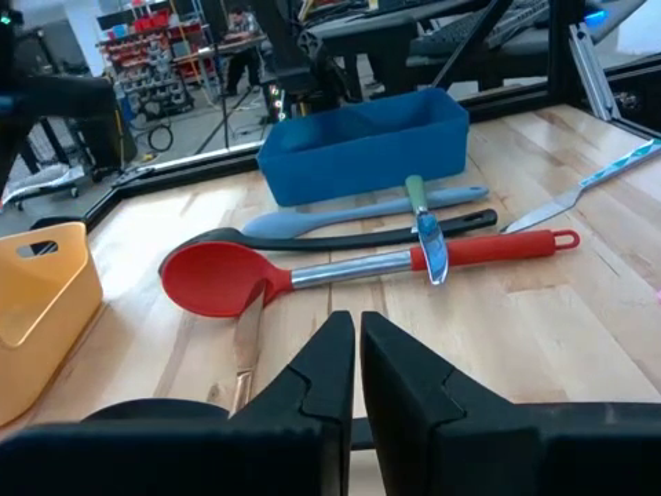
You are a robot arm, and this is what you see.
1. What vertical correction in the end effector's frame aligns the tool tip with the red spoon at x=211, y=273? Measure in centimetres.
It's 9.2cm down in the gripper's frame.
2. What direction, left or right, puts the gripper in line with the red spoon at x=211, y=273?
Left, no doubt.
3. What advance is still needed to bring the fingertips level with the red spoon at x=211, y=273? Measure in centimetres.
About 25.6cm along the axis.
